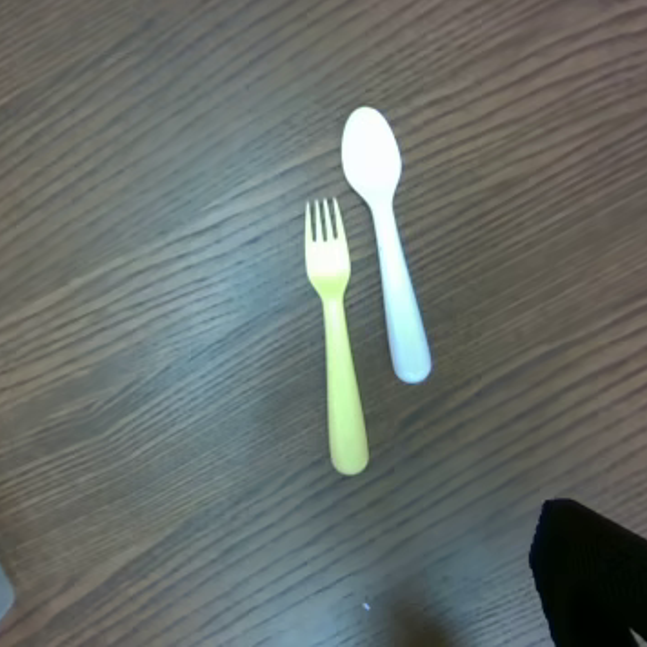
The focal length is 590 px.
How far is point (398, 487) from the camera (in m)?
0.350
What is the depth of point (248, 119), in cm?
35.6
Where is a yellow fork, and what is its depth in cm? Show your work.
Location: (328, 253)
Opposite edges: (320, 200), (354, 473)
Apparent span = sqrt((354 - 320)^2 + (473 - 200)^2) = 275 px
Actual span ≈ 16.3 cm
Depth = focal length * actual span / apparent span = 590 * 16.3 / 275 = 35.0 cm
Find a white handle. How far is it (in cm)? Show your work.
Location: (404, 320)
Opposite edges: (380, 206), (416, 383)
Apparent span = sqrt((416 - 380)^2 + (383 - 206)^2) = 181 px
Actual span ≈ 10.5 cm
Depth = focal length * actual span / apparent span = 590 * 10.5 / 181 = 34.2 cm
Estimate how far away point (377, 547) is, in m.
0.352
